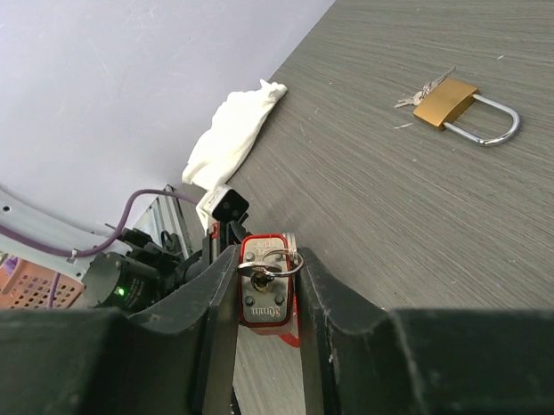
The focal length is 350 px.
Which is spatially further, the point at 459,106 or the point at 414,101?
the point at 414,101

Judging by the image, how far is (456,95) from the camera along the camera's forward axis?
38.7cm

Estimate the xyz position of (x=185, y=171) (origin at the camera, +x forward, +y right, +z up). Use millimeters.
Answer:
(701, -183, 72)

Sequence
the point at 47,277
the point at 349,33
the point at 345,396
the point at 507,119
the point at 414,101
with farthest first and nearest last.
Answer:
the point at 47,277
the point at 349,33
the point at 414,101
the point at 507,119
the point at 345,396

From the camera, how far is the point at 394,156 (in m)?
0.426

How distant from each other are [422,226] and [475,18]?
0.976 ft

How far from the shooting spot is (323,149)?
0.527 m

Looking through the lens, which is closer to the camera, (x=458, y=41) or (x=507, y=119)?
(x=507, y=119)

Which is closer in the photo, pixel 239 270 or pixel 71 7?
pixel 239 270

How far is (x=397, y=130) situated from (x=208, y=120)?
52.1 cm

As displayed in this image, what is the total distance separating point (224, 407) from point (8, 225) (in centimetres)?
36.3

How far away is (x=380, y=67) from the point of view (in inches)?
20.93

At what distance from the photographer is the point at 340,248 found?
0.414m

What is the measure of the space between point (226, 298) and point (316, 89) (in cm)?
59.0

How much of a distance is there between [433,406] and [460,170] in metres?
0.374

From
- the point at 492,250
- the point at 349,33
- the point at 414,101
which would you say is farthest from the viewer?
the point at 349,33

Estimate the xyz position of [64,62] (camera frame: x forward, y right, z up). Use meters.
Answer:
(0.681, -0.418, 0.285)

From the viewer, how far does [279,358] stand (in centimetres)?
39.5

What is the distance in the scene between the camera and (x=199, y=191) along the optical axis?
0.742 meters

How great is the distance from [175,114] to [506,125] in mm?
666

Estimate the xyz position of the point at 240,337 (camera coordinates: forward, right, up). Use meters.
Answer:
(0.451, -0.047, -0.169)

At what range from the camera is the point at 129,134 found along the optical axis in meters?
0.792

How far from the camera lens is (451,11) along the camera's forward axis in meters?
0.485
